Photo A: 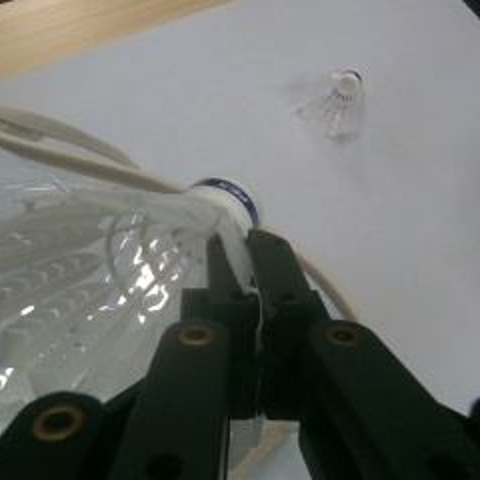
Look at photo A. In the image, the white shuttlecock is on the right.
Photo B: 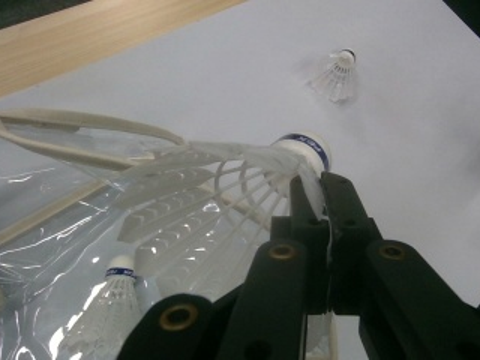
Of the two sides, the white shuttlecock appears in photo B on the right.
